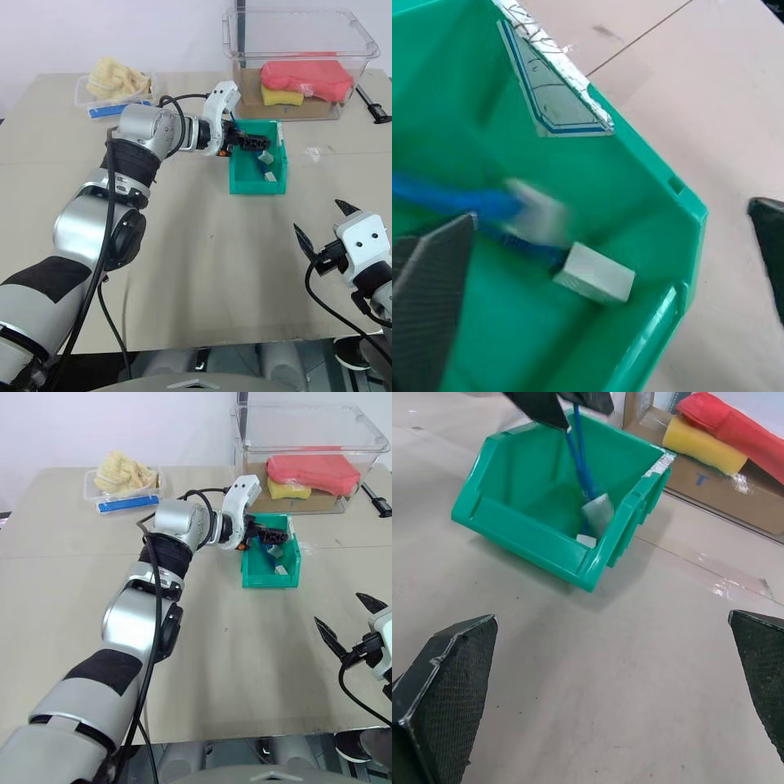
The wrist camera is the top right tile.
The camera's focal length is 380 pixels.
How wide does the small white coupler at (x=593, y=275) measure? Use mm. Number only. 25
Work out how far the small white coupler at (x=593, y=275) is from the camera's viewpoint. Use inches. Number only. 7.7
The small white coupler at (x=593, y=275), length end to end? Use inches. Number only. 1.5
